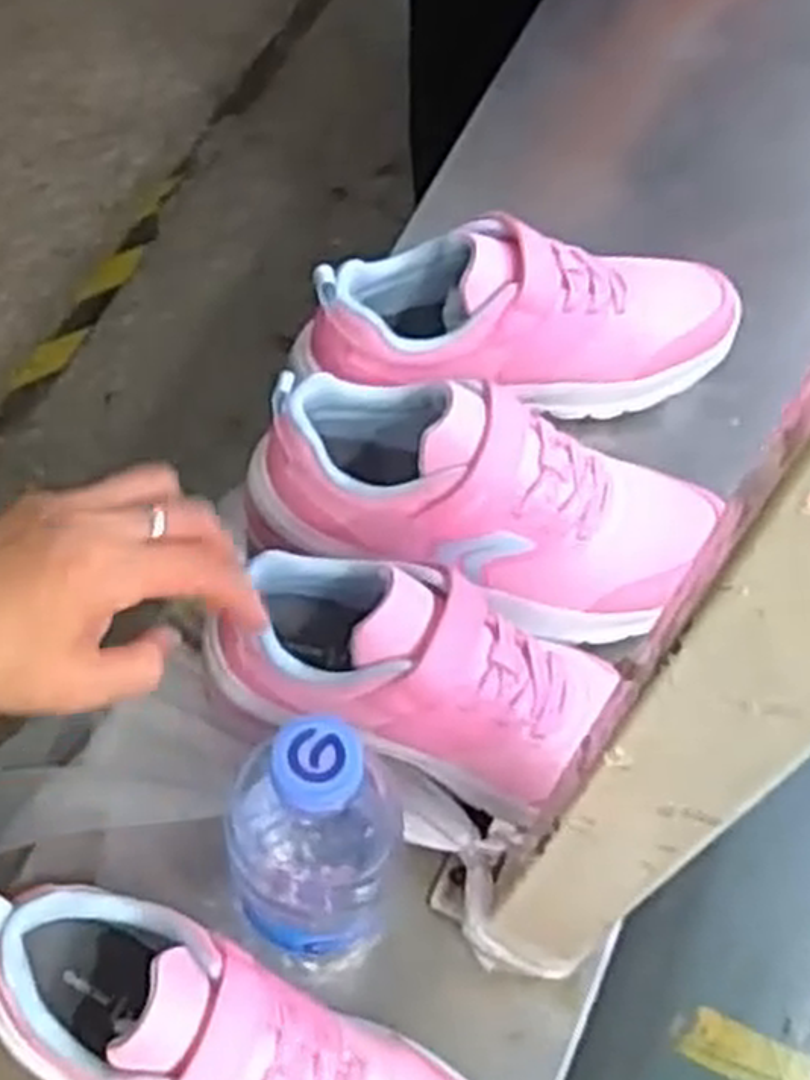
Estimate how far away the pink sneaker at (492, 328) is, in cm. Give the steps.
Edges: (312, 276), (729, 352)
True span across the view: about 23.3 cm
Span in pixels = sqrt((729 - 312)^2 + (352 - 276)^2) = 424 px
Focal length: about 1200 px
Depth = focal length * true span / span in pixels = 1200 * 23.3 / 424 = 65.9 cm
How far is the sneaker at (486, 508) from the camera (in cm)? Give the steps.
Edges: (270, 418), (690, 571)
True span across the view: about 22.5 cm
Span in pixels = sqrt((690 - 270)^2 + (571 - 418)^2) = 447 px
Depth = focal length * true span / span in pixels = 1200 * 22.5 / 447 = 60.4 cm
